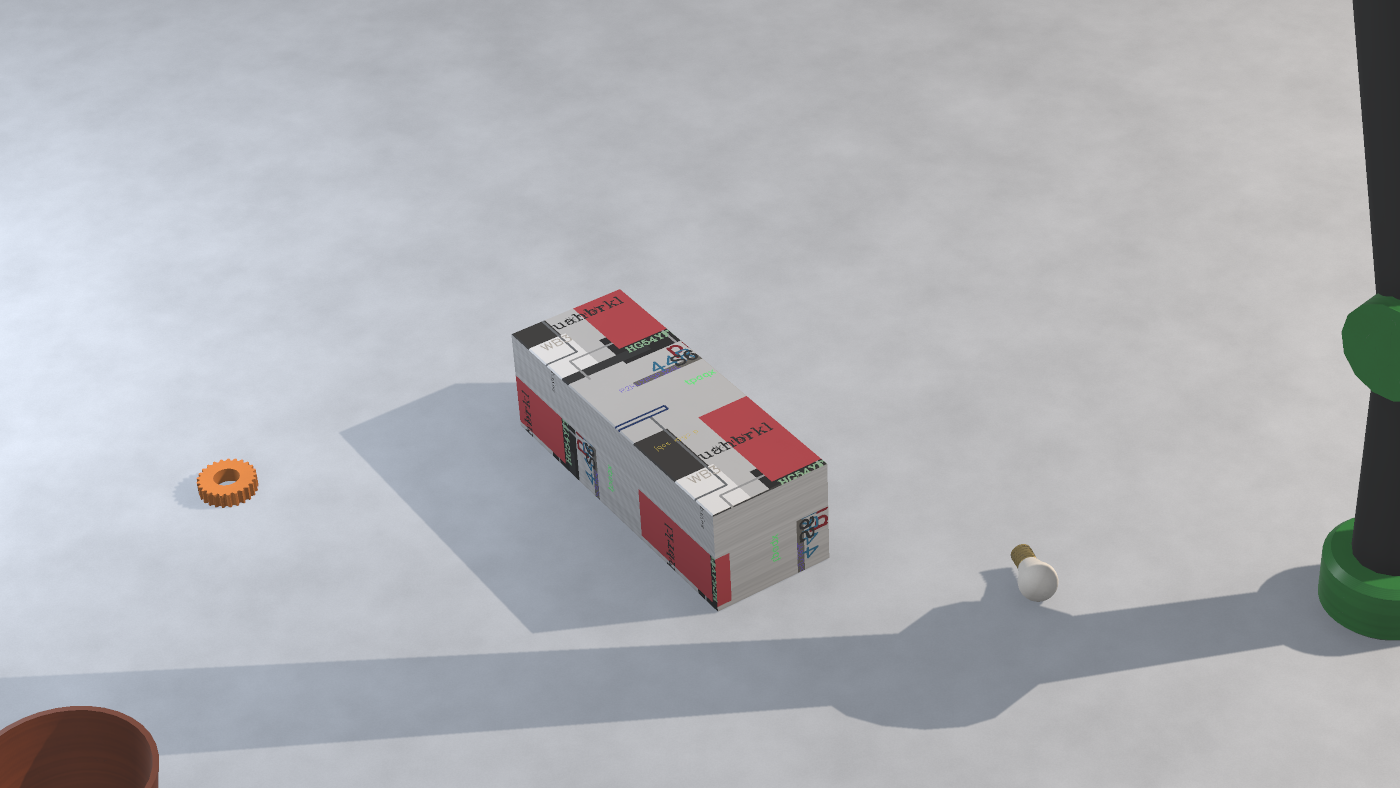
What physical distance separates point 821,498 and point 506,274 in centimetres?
34.5

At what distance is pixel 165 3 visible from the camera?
81.23 inches

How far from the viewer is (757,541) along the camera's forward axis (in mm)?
1491

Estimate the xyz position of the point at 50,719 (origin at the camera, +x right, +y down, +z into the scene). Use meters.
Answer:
(-0.309, 0.155, 1.343)

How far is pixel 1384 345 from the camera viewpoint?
136.2 centimetres

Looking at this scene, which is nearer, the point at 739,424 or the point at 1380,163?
the point at 1380,163

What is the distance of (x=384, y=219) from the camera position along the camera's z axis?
1.82 metres

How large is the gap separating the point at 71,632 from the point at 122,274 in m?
0.34

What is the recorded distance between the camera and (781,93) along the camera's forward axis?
6.312 ft

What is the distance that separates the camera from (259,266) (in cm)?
178.3

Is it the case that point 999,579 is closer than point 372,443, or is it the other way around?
point 999,579

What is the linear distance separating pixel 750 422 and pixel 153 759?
0.38 metres

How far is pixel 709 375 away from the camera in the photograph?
1558 millimetres

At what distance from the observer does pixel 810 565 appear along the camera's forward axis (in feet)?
5.01

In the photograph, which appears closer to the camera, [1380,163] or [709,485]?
[1380,163]

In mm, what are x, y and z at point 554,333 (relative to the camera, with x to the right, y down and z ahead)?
(-82, -34, 1597)

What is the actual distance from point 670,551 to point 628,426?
71 mm
